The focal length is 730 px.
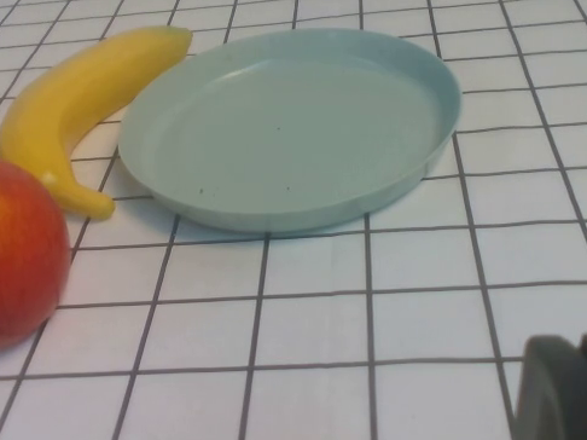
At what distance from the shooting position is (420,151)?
1.248 ft

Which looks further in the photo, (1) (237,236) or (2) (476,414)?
(1) (237,236)

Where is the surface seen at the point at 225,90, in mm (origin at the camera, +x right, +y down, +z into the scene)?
(-42, -80, 457)

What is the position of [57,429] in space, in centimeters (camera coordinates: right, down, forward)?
(-9.0, 8.0, 27.9)

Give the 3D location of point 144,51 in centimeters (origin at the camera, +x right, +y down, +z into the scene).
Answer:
(-9.2, -10.3, 46.0)

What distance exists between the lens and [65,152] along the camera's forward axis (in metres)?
0.393

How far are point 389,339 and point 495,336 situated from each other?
0.041 meters

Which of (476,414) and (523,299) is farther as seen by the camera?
(523,299)

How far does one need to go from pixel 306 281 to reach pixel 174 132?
0.150m

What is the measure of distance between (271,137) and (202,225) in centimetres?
7.6

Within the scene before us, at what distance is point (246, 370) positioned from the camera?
0.289 metres

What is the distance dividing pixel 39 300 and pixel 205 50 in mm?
257

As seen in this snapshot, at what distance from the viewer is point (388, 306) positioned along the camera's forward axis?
306mm

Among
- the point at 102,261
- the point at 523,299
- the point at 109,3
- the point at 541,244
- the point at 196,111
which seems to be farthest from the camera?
the point at 109,3

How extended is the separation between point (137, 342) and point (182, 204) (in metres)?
0.076

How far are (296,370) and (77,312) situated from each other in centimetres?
10.8

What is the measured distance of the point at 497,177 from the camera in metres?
0.364

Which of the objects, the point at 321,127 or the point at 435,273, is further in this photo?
the point at 321,127

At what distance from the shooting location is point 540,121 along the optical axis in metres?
0.396

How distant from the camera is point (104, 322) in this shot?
1.053ft

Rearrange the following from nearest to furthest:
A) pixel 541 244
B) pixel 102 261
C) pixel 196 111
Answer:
1. pixel 541 244
2. pixel 102 261
3. pixel 196 111

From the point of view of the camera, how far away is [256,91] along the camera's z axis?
45.3 centimetres

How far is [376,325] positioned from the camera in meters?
0.298
